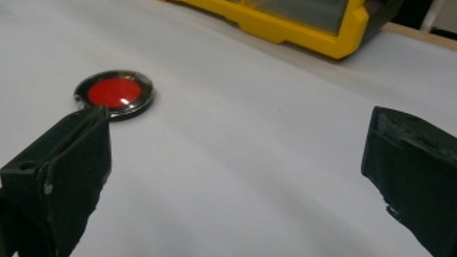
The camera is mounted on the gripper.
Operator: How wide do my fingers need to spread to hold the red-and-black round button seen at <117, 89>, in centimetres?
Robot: 6.0
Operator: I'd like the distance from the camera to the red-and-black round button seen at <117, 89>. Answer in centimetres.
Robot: 24.6
